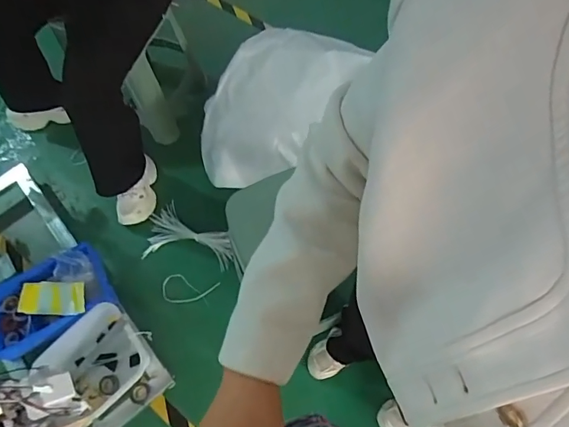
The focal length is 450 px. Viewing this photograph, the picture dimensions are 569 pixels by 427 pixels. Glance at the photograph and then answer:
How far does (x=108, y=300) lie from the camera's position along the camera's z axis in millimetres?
1353

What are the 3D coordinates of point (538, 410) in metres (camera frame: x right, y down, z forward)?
(0.132, 0.102, 0.229)

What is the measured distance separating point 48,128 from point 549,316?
6.489 ft

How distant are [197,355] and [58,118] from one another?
3.650 ft

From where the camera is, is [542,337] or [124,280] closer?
[542,337]

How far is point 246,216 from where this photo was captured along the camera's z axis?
1104mm

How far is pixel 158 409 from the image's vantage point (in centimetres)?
130.0

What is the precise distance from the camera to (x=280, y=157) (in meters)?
1.512

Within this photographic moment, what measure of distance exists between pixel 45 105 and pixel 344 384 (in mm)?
1617

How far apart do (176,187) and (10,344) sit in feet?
2.291

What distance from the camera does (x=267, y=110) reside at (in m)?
1.414

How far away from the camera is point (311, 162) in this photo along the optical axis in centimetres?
39.9

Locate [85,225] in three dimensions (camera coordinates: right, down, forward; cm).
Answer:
(-68.8, 4.0, 158.3)

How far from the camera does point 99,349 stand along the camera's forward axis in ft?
4.320

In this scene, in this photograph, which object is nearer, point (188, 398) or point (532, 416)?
point (532, 416)

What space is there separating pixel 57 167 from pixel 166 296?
718 millimetres

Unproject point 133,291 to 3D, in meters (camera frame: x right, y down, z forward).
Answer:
(-0.484, 0.249, 1.457)

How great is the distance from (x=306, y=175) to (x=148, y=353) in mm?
1037

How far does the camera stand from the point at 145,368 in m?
1.260

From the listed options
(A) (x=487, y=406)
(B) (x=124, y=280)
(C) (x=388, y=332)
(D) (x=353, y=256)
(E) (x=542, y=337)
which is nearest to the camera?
(E) (x=542, y=337)

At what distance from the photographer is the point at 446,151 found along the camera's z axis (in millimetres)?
228

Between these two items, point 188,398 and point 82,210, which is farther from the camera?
point 82,210

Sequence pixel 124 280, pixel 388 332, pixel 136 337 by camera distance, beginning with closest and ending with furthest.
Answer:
pixel 388 332 < pixel 136 337 < pixel 124 280
